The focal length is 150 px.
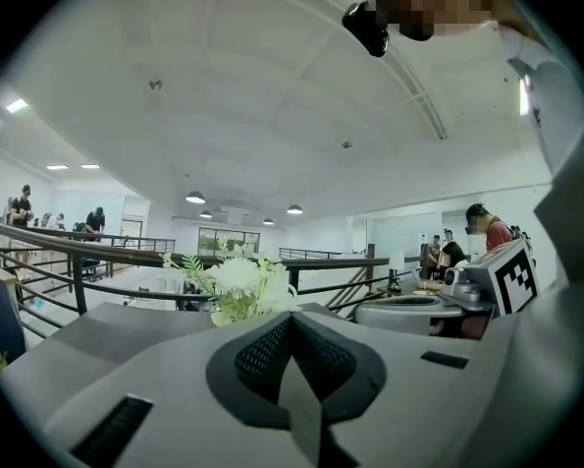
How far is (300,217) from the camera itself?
6003 millimetres

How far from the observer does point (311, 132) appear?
2.87 metres

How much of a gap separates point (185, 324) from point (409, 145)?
4536 mm

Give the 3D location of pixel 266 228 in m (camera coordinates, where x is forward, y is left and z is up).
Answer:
(6.749, 1.178, 0.251)

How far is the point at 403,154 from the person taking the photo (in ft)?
9.14

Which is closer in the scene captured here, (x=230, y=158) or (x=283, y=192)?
(x=230, y=158)

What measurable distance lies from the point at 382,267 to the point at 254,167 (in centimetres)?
492.2

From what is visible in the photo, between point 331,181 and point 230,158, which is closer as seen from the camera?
point 230,158

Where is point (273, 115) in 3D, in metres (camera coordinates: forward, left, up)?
(2.487, 0.378, 2.364)

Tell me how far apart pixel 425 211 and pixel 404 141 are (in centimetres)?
244.7

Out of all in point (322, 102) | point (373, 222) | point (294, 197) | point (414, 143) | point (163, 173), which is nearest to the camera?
point (322, 102)

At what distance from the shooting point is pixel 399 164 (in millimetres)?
2888

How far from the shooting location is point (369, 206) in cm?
362.4

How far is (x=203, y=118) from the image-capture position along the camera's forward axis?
2.36 metres

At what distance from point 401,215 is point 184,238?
8.61 metres

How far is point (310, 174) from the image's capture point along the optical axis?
14.939 feet

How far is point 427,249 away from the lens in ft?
7.73

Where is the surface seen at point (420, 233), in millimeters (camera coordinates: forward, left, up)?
(3771, -4038, 28)

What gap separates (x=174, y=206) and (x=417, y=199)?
7.95 metres

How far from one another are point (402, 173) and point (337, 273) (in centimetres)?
281.9

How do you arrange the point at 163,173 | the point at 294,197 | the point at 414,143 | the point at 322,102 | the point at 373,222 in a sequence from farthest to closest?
the point at 294,197 → the point at 373,222 → the point at 163,173 → the point at 414,143 → the point at 322,102

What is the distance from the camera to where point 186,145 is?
2.98m

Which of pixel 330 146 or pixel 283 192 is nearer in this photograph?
pixel 330 146
